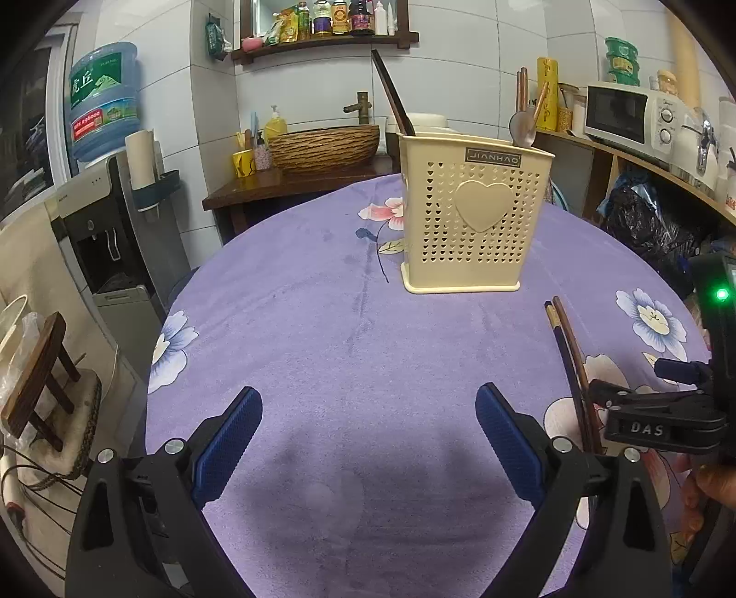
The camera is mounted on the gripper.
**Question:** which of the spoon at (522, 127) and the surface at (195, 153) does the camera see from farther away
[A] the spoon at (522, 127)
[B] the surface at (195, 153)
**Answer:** B

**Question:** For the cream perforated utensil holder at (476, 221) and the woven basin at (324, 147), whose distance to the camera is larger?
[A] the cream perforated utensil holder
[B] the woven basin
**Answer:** B

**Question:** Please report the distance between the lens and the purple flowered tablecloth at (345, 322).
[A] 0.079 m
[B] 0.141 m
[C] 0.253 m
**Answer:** C

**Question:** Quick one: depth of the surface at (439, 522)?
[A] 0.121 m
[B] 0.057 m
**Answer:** A

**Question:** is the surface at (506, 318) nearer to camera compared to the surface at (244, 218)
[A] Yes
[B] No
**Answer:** A

